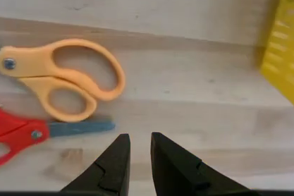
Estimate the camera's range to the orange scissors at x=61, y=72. Somewhere near 15.3 centimetres.
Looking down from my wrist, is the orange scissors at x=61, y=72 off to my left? Yes
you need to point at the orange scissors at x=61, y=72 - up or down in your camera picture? Direction: up.
